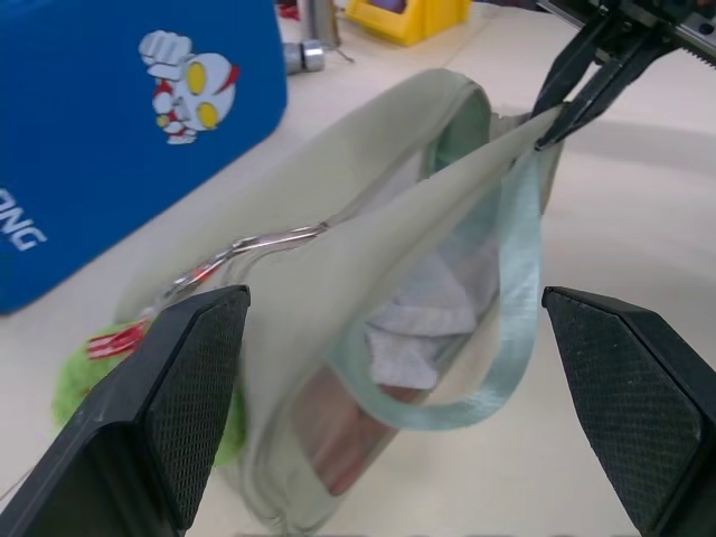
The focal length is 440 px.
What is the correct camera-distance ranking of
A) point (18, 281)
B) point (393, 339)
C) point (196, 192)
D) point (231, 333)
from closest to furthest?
1. point (231, 333)
2. point (393, 339)
3. point (18, 281)
4. point (196, 192)

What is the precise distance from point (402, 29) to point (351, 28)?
0.354 feet

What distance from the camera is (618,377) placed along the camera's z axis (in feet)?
0.244

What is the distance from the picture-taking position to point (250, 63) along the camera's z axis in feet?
1.358

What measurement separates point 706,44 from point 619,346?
0.205m

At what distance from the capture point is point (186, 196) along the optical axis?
41.7cm

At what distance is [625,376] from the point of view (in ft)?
0.237

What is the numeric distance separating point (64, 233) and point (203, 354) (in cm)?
33.2

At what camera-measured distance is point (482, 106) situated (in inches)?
9.35

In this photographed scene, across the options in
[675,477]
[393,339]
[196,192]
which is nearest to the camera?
[675,477]

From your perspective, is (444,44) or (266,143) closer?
(266,143)

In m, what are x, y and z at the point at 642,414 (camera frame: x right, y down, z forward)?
(0.044, 0.023, 0.068)

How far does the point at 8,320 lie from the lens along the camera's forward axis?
330mm

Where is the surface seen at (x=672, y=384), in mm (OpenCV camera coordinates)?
(45, 16, 62)

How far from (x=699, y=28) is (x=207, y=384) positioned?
25.5cm

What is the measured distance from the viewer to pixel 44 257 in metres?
0.331

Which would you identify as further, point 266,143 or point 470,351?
point 266,143

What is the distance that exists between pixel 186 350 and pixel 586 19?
26.2 centimetres

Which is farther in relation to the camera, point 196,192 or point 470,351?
point 196,192

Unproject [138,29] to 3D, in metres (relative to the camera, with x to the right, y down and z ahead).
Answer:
(-0.162, -0.178, 0.319)

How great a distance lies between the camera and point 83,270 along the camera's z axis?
0.362 metres

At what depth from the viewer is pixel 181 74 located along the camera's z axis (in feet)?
1.180
